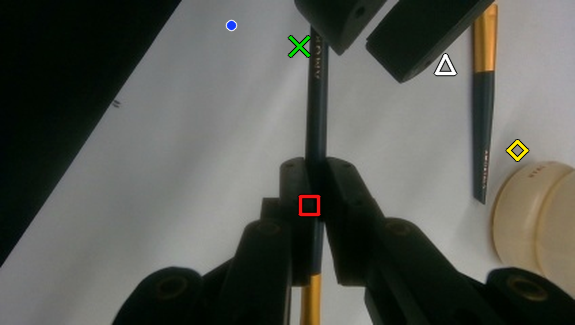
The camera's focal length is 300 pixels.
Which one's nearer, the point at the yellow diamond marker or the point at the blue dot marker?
the point at the blue dot marker

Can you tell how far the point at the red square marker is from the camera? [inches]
3.1 inches

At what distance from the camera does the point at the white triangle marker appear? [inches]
8.1 inches

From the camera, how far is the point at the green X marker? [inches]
6.4 inches

